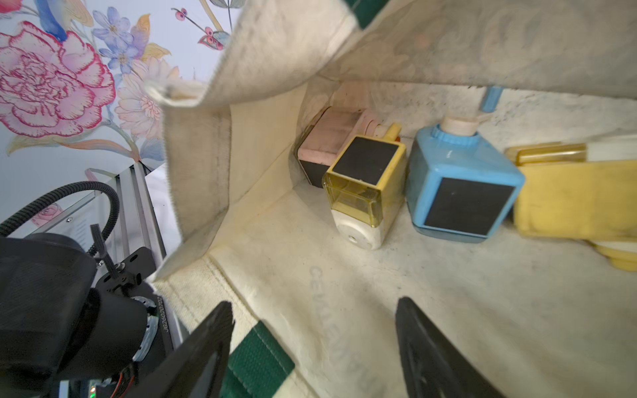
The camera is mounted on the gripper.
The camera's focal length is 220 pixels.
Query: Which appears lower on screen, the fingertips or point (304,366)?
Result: In the picture, point (304,366) appears lower than the fingertips.
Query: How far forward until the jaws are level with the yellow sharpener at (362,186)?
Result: About 3.5 in along the axis.
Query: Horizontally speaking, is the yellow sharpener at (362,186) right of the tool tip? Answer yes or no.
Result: Yes.
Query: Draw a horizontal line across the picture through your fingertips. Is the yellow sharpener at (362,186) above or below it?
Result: In the picture, the yellow sharpener at (362,186) is above the fingertips.
